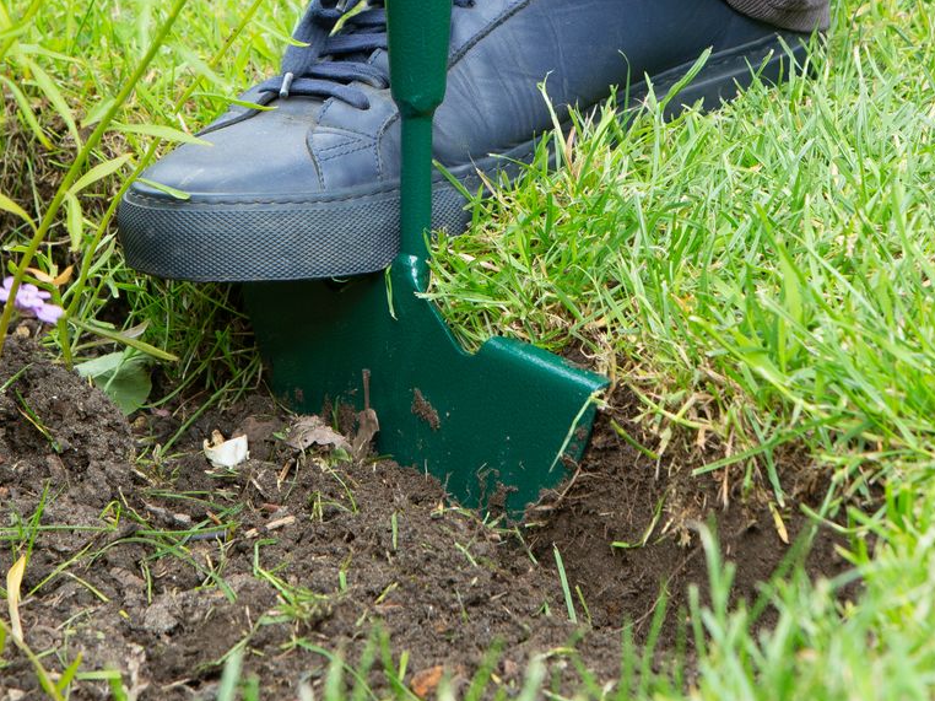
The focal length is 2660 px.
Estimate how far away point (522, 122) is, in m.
1.079
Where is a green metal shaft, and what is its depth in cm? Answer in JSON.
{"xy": [416, 28], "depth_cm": 100.0}
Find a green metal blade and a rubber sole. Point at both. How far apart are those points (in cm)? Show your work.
Green metal blade: pixel (427, 388), depth: about 101.7 cm
Rubber sole: pixel (374, 209), depth: about 102.5 cm
Gap across the image: about 7.1 cm
Depth gap = 102.5 - 101.7 = 0.8 cm
Distance = sqrt(gap across the image^2 + depth gap^2) = sqrt(7.1^2 + 0.8^2) = 7.1 cm
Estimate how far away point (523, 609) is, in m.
0.954
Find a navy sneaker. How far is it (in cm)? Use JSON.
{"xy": [486, 116], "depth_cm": 106.5}
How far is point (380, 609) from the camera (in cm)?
94.2
